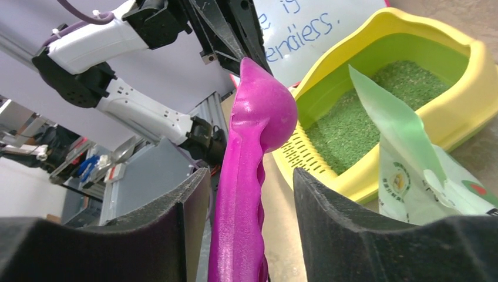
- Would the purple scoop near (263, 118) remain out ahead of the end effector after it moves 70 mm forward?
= No.
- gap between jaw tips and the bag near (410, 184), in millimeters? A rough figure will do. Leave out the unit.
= 195
